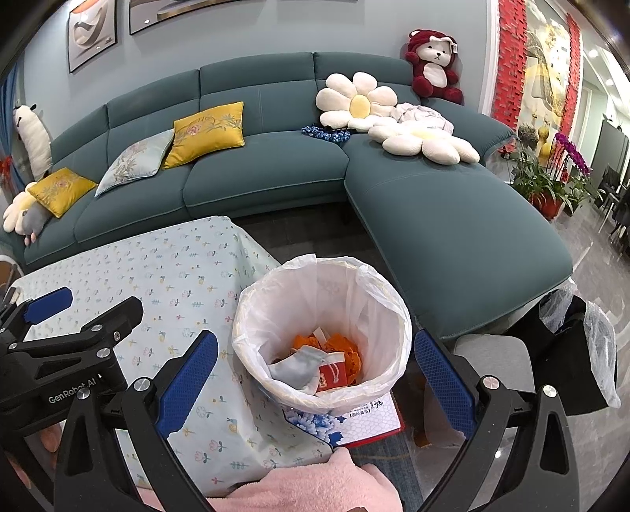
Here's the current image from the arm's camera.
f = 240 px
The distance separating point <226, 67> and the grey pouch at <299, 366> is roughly 158 cm.
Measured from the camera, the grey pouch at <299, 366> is 41 cm away.
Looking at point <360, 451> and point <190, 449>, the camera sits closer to point <190, 449>.
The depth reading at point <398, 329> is 33 cm.
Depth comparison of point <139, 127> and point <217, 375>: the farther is point <139, 127>.
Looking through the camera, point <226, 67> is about 103 cm away.
